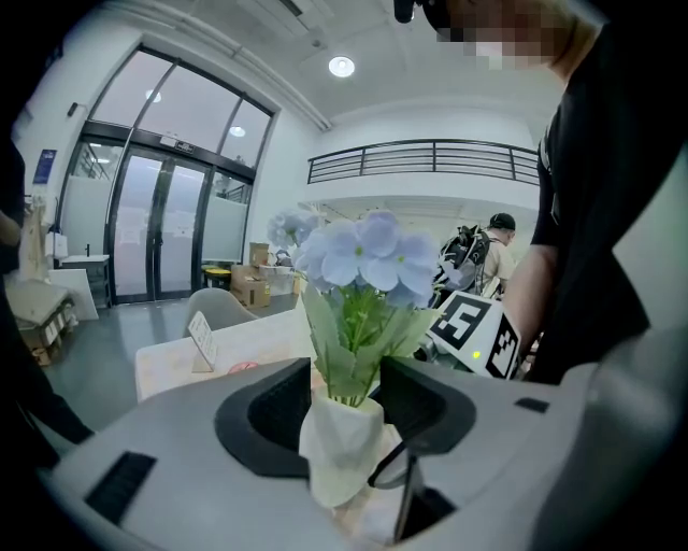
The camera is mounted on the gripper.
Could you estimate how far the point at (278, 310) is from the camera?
From where the picture was taken, the point at (278, 310) is about 9.3 feet away.
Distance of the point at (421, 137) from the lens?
From where the picture was taken, the point at (421, 137) is about 8.6 feet away.
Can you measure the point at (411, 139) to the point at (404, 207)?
Measured in 3D, the distance from the point at (411, 139) to the point at (404, 207) is 5.1 feet.
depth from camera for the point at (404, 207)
Along the camera's viewing axis, the point at (404, 207) is 12.1 feet out.
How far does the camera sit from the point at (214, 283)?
In this image, the depth of the point at (214, 283) is roughly 8.2 feet.
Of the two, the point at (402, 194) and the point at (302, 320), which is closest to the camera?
Between the point at (402, 194) and the point at (302, 320), the one that comes first in depth is the point at (302, 320).
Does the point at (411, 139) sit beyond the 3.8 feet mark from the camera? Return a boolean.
true
